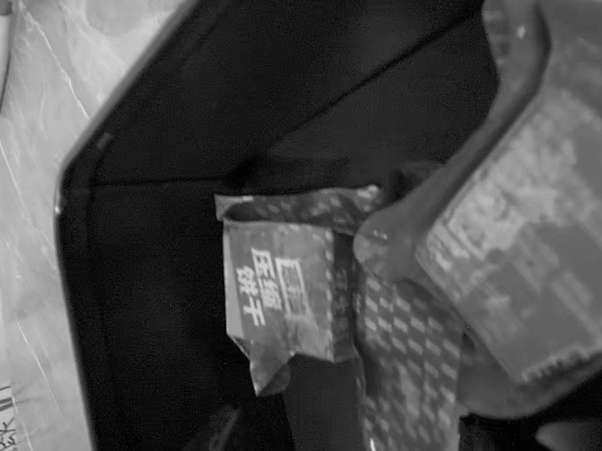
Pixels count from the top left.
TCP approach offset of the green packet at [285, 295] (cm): 2
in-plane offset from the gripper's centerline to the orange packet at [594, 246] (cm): right 4, up 6
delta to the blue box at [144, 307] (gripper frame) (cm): left 6, up 1, forward 3
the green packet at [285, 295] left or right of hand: left
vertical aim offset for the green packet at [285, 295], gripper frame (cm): up 2
